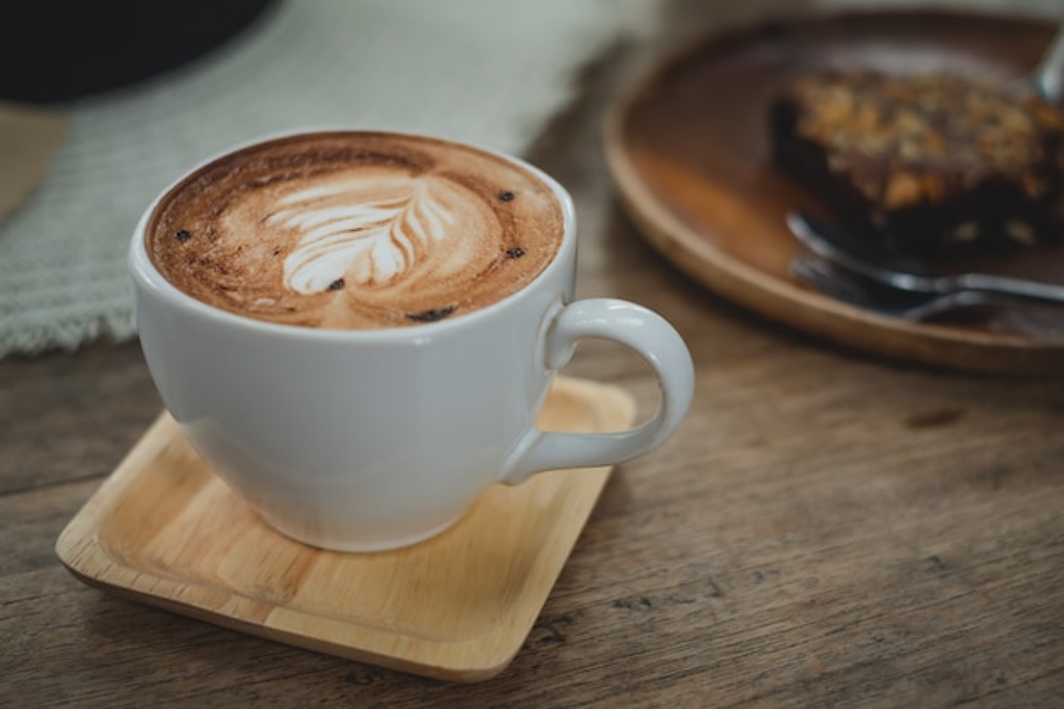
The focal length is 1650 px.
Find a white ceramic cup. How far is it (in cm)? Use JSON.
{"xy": [395, 398], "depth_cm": 32.9}
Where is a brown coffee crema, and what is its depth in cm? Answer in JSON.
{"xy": [356, 232], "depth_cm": 35.8}
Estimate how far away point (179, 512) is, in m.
0.376
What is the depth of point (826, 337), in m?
0.454
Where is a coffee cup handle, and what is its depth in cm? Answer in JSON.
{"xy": [645, 345], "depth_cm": 34.3}
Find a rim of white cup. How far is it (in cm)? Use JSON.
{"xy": [413, 330], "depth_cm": 32.3}
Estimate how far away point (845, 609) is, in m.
0.364
